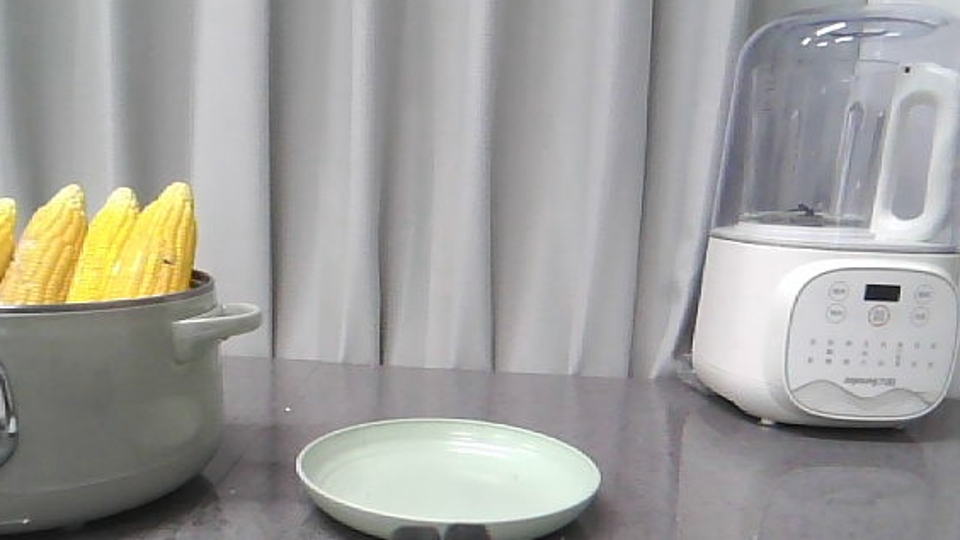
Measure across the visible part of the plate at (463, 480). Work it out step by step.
Real span ≈ 18.7 cm
Endpoints: (296, 471), (597, 488)
Span in the image = √((597 - 296)² + (488 - 471)²) = 301 px
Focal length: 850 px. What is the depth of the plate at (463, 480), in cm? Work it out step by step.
Depth = focal length · real span / span in the image = 850 · 18.7 / 301 = 52.8 cm
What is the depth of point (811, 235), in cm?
74.0
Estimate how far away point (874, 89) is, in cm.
74.2
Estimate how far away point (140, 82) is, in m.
0.891
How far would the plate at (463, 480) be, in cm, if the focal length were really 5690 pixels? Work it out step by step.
Depth = focal length · real span / span in the image = 5690 · 18.7 / 301 = 353.5 cm
